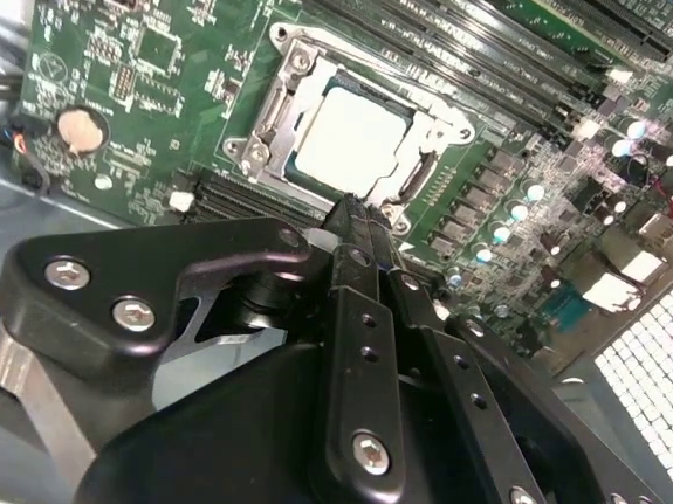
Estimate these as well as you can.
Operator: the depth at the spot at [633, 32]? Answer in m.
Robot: 0.188 metres.
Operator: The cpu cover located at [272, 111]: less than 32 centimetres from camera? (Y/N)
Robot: Y.
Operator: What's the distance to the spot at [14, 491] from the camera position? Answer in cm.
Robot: 12.0 centimetres.
